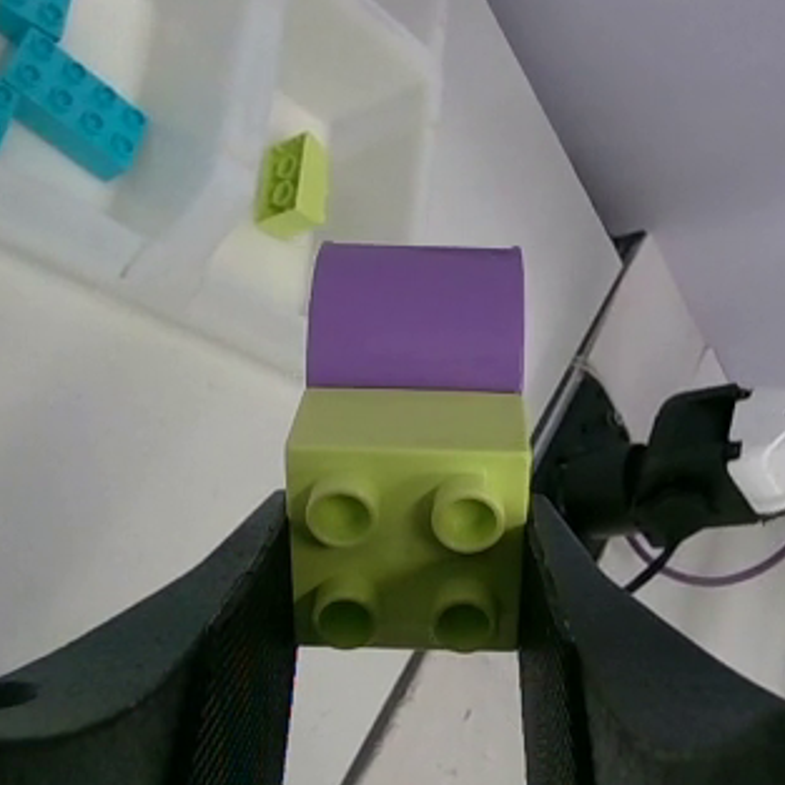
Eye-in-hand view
In a camera frame with z pointing forward, is the z-offset from the lime brick at pixel x=289, y=181 to the purple brick at pixel x=420, y=317 negative or positive?
=> negative
Which appears later when sweeping across the photo from left to right, the lime brick at pixel x=289, y=181 or the cyan bricks?
=> the lime brick
Turn the picture upside down. Is the purple brick at pixel x=420, y=317 now to the left or right of the lime brick at pixel x=289, y=181?
=> left
If you spun the picture half a turn, which of the purple brick at pixel x=420, y=317 or the cyan bricks would sit lower in the frame?
=> the cyan bricks
Which wording, closer to or farther from, turns 'the purple brick at pixel x=420, y=317 is ___ the lens than the lime brick at pixel x=289, y=181' into an incorrect statement?
=> farther from
To push the cyan bricks toward the purple brick at pixel x=420, y=317, should I put my hand on the left or right side of the cyan bricks, as seen from the camera?
=> left
